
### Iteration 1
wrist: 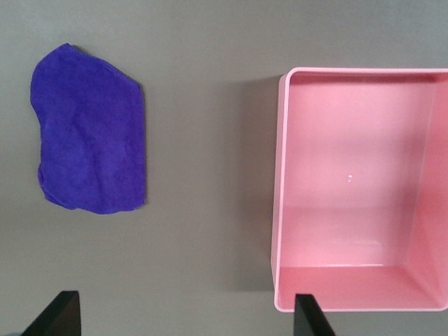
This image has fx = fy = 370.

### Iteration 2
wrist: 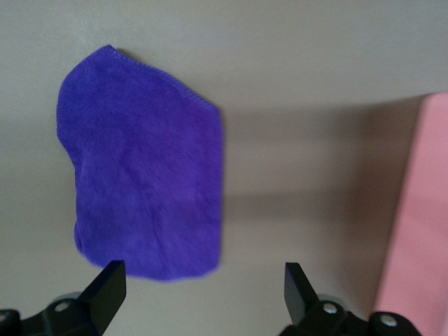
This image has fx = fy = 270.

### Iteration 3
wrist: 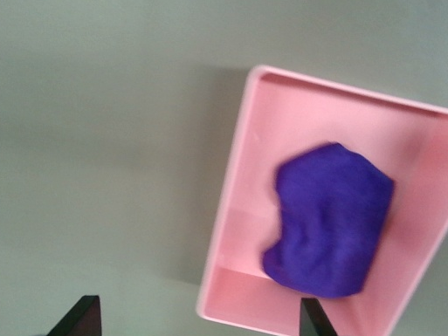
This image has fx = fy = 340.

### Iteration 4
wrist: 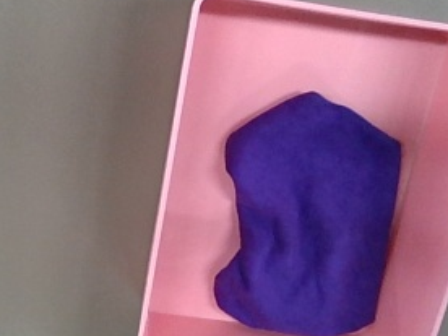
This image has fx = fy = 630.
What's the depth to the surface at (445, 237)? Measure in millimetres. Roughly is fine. 541
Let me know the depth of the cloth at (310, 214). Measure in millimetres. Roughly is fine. 579
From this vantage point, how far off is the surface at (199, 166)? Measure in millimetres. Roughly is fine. 570
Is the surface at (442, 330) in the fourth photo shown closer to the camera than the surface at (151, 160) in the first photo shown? no
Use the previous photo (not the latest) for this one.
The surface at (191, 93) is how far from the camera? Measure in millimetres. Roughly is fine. 434
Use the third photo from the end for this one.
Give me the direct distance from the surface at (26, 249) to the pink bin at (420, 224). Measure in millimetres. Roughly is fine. 448
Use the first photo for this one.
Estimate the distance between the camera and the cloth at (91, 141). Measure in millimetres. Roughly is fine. 519
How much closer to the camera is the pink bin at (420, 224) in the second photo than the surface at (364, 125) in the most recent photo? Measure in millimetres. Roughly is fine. 276
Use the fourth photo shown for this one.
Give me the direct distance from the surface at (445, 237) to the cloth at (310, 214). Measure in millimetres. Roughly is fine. 110
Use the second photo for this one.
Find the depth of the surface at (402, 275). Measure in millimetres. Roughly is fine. 319
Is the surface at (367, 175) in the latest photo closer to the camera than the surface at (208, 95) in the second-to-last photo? no
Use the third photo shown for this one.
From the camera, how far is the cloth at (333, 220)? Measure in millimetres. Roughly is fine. 454
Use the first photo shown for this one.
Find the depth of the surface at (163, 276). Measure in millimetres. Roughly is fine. 590
